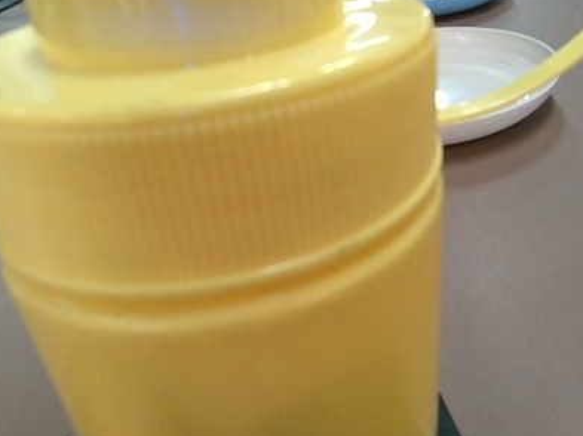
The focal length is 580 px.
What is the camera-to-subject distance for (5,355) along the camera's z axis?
0.286 metres

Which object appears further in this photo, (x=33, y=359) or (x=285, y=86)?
(x=33, y=359)

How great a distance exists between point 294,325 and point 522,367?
0.557ft

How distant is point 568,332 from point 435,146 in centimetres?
17.6

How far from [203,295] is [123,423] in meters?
0.027

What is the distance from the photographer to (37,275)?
78 millimetres

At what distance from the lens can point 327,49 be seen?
7.2cm

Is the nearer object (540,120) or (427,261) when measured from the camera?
(427,261)

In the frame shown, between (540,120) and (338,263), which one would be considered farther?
(540,120)

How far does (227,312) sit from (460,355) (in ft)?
0.574

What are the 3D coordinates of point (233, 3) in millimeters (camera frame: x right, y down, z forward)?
(-7, -25, 69)

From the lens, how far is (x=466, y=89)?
42.5 centimetres

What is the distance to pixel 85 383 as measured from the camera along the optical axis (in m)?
0.085

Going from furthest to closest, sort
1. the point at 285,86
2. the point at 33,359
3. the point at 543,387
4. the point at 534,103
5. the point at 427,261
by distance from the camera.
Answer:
1. the point at 534,103
2. the point at 33,359
3. the point at 543,387
4. the point at 427,261
5. the point at 285,86

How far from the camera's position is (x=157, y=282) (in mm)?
74

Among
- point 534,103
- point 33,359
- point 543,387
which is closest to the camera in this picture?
point 543,387

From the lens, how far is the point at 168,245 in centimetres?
7.2

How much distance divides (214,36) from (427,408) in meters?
0.075

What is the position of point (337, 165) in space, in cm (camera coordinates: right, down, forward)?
(0.6, -0.7, 7.2)

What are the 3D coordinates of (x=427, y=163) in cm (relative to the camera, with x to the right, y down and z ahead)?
(2.0, -0.8, 8.2)

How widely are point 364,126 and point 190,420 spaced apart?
4.7 cm

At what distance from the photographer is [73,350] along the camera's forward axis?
8.2 centimetres

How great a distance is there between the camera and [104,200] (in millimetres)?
69
